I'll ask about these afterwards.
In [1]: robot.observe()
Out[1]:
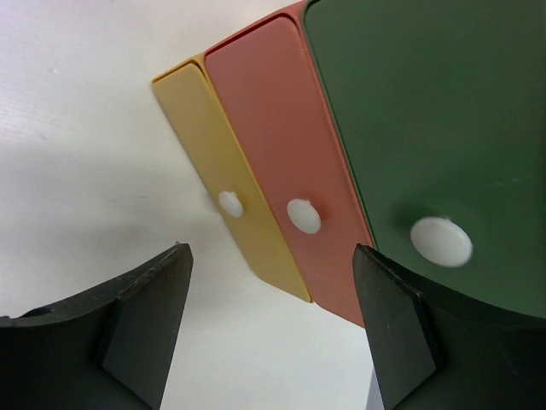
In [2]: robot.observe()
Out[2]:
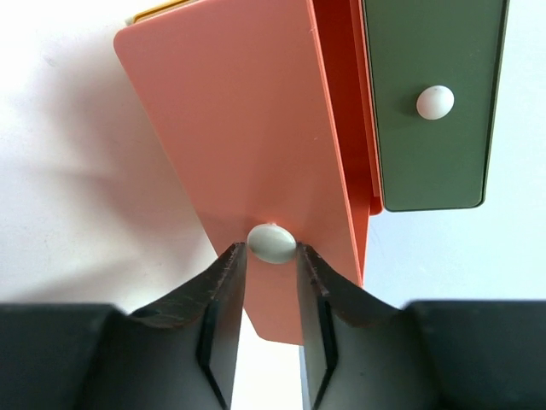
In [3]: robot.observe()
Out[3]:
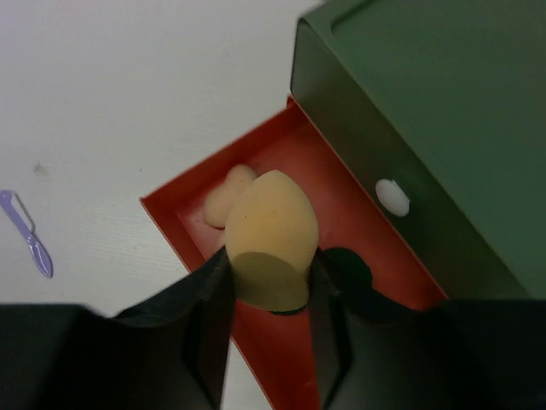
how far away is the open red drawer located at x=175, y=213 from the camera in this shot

About 0.277 metres

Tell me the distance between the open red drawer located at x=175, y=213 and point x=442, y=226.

About 0.199 metres

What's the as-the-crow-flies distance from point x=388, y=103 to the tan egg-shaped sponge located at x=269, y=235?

About 0.081 metres

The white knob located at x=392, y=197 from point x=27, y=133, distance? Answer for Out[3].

About 0.385 metres

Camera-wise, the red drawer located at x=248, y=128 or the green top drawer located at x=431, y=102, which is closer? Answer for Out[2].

The red drawer

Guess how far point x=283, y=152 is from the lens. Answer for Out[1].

About 0.164 metres

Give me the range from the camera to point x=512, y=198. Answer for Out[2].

About 0.502 metres

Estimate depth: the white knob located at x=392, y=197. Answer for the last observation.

About 0.169 metres

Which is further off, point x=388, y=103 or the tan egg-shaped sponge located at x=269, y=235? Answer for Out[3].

Point x=388, y=103

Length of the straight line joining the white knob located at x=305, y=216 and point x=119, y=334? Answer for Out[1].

About 0.111 metres

